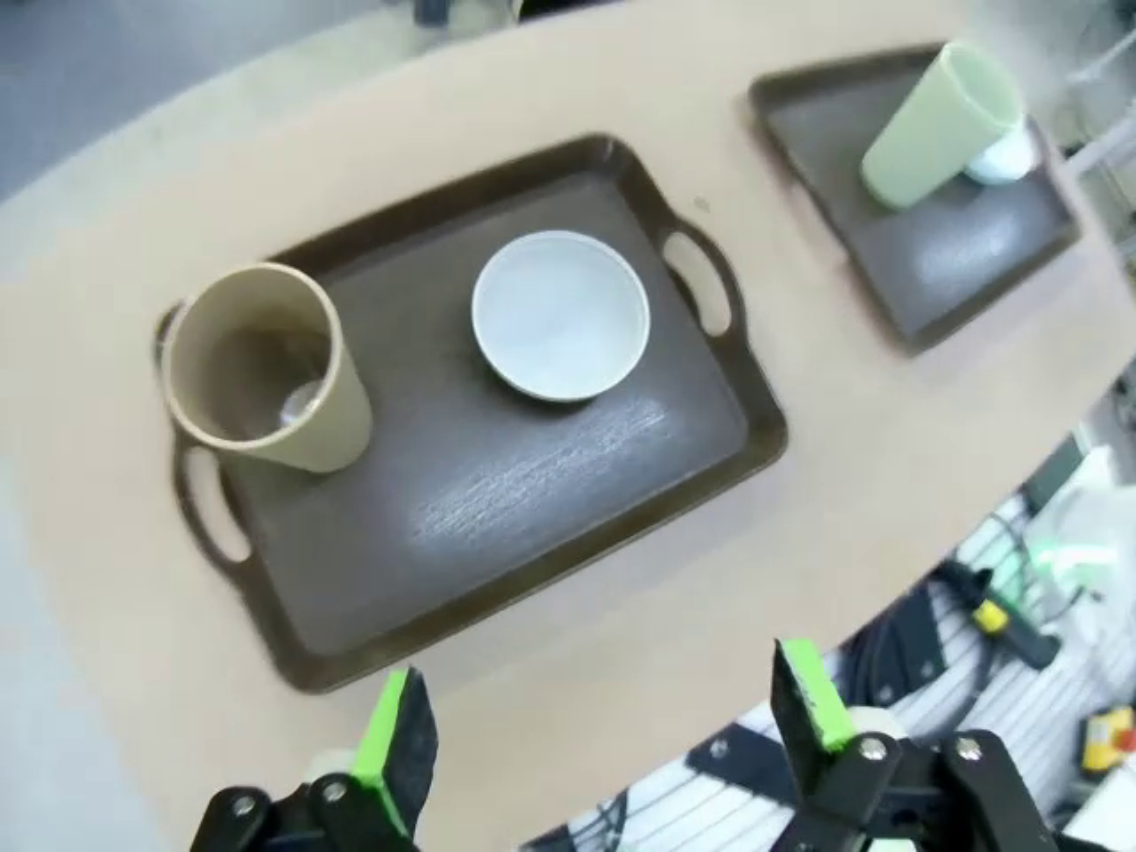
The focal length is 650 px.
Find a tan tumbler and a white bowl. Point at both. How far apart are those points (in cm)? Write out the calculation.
Tan tumbler: at (265, 362), depth ~ 36.8 cm
White bowl: at (558, 316), depth ~ 44.3 cm
Difference across the image ~ 18.4 cm
Depth difference = 44.3 - 36.8 = 7.5 cm
Distance = sqrt(difference across the image**2 + depth difference**2) = sqrt(18.4**2 + 7.5**2) = 19.9 cm
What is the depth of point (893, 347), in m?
0.502
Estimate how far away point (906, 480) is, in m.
0.483
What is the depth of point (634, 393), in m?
0.453
